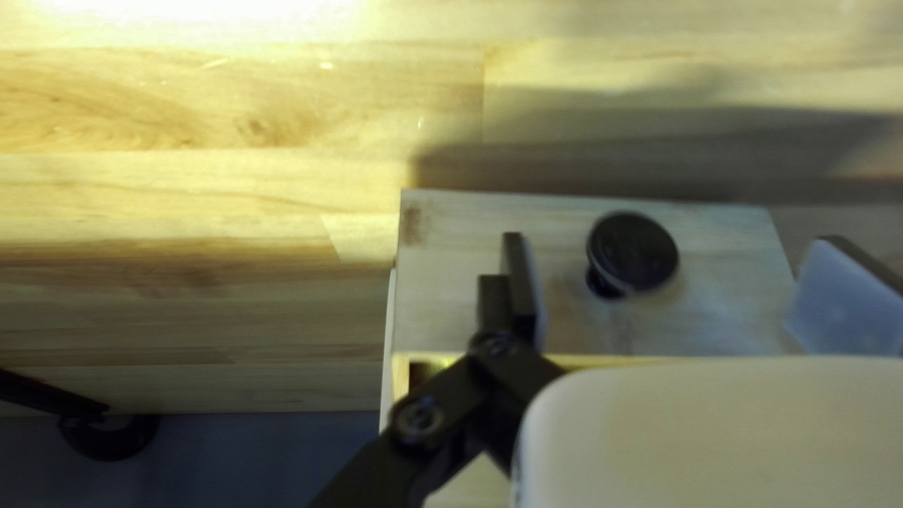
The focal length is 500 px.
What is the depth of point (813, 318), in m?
0.136
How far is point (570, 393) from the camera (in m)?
0.074
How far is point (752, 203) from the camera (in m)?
0.229
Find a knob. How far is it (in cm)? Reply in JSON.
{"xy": [631, 256], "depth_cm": 16.3}
